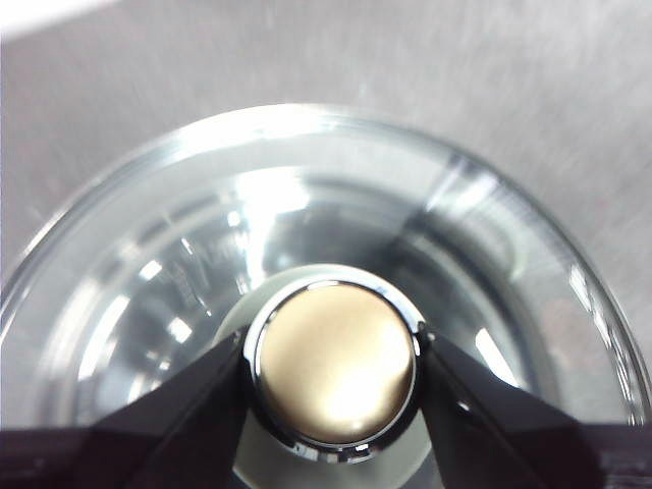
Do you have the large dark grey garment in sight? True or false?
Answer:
False
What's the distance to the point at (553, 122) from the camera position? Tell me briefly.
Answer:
The depth is 0.510 metres.
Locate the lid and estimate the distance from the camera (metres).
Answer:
(154, 285), 0.193 metres
